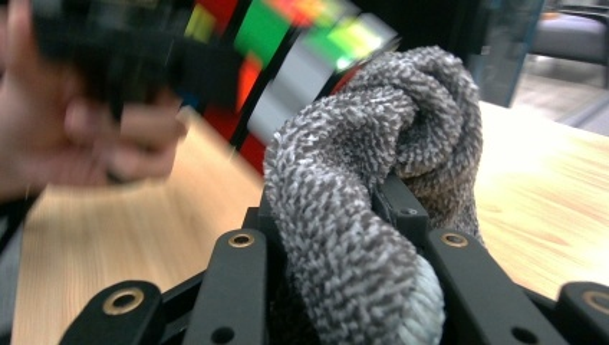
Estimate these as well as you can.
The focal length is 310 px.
Depth reading at the surface at (458, 75), in mm?
about 91 millimetres
Guess how far the surface at (535, 130) is from the lens. I need it in mm.
about 405 millimetres
Work out whether the surface at (322, 114) or the surface at (49, 163) is the more distant one.
the surface at (49, 163)
I wonder if the surface at (84, 128) is further away from the camera than the surface at (165, 143).
no
Tell me the distance from the viewpoint to the surface at (275, 222). I need it in mm.
about 77 millimetres
Q: distance between the surface at (165, 143) and the surface at (535, 130), in mm?
about 445 millimetres
